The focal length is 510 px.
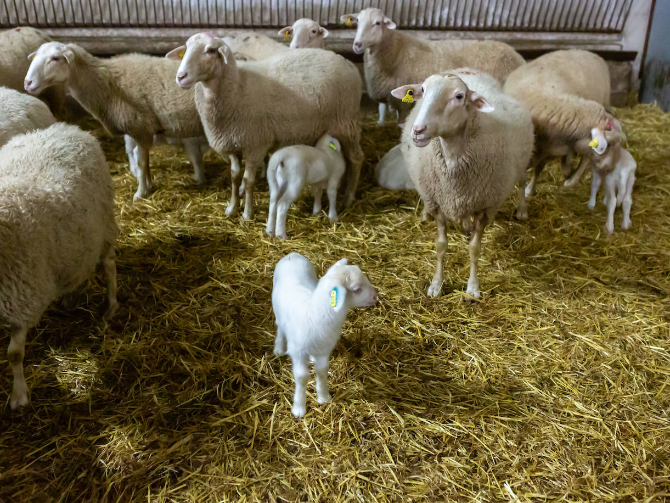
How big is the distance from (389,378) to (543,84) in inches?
144

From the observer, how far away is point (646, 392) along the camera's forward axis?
3.19 metres

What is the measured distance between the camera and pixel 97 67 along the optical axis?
5014 millimetres

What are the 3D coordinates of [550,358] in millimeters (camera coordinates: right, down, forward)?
(1437, 717, 3426)

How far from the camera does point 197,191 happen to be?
18.3ft

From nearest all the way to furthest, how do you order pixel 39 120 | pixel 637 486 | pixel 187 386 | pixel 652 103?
pixel 637 486 → pixel 187 386 → pixel 39 120 → pixel 652 103

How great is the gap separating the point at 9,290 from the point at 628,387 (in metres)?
3.63

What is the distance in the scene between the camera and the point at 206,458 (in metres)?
2.70

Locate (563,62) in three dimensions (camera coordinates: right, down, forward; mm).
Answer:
(2607, -2159, 5856)

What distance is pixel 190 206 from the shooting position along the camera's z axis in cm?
525

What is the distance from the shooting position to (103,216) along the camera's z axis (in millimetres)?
3463

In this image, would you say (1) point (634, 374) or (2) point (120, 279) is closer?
(1) point (634, 374)

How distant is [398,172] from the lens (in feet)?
18.3

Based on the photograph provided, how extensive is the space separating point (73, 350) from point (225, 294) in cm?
111

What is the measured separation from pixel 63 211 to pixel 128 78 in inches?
103

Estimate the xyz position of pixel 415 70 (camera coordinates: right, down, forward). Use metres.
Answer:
(0.96, -2.16, 6.12)

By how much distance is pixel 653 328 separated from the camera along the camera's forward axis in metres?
3.71

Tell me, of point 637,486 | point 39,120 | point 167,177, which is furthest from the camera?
point 167,177

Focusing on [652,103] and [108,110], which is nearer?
[108,110]

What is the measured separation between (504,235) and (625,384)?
193cm

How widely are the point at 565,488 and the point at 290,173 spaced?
10.3 feet

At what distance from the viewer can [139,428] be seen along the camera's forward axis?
2.85 meters

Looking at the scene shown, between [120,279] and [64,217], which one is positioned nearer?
[64,217]
